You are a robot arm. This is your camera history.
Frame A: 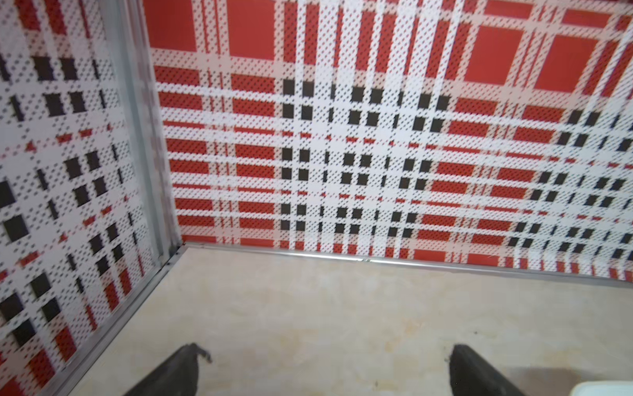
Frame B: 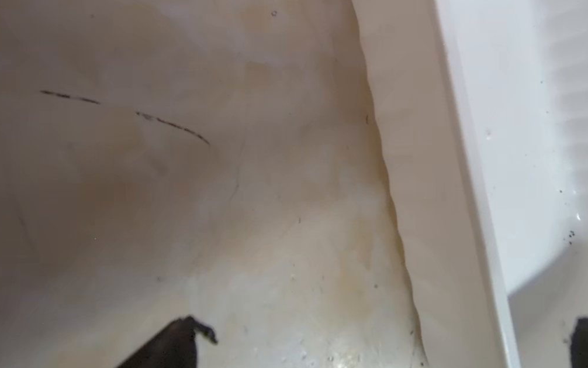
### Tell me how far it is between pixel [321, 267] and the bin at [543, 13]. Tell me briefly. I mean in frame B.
Around 18.6 cm, point to point.

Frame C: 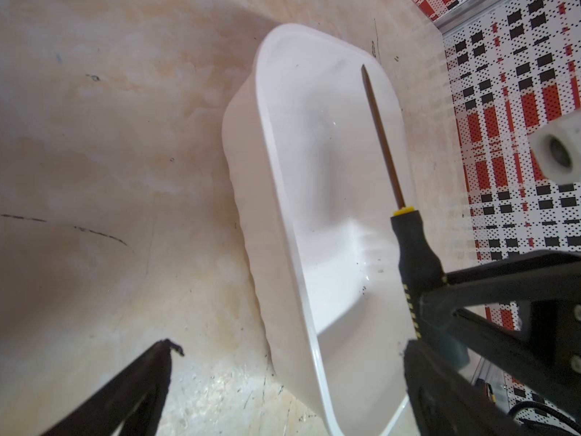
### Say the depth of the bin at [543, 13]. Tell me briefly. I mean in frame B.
The camera is 19.7 cm from the bin at [543, 13].

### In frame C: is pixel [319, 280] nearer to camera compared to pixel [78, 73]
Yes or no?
No

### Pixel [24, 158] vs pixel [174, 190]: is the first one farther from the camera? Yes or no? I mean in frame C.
No

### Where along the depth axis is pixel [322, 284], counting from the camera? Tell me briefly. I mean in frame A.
The camera is 42.9 cm from pixel [322, 284].

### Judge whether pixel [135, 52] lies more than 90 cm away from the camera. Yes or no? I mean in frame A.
No

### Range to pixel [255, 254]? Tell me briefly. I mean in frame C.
15.7 cm or so.

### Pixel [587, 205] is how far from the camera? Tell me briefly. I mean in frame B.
The depth is 20.9 cm.

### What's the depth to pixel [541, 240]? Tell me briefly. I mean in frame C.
55.8 cm from the camera.

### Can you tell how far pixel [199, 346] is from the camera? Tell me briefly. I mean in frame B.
The camera is 14.5 cm from pixel [199, 346].

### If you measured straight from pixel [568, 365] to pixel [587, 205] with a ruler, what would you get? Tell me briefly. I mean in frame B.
Around 8.5 cm, point to point.

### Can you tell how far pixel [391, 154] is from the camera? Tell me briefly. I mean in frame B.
Roughly 15.5 cm from the viewpoint.

